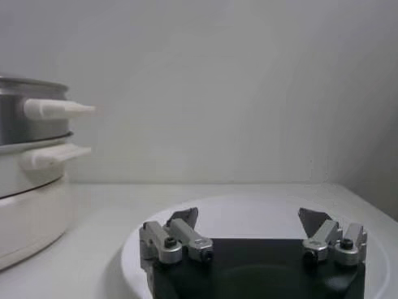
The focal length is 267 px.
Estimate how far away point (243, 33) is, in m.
0.627
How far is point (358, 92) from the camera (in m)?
0.671
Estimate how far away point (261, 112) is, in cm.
66.4
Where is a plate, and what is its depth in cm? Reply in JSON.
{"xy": [250, 219], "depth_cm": 44.6}
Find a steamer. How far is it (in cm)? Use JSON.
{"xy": [18, 179], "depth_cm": 31.5}
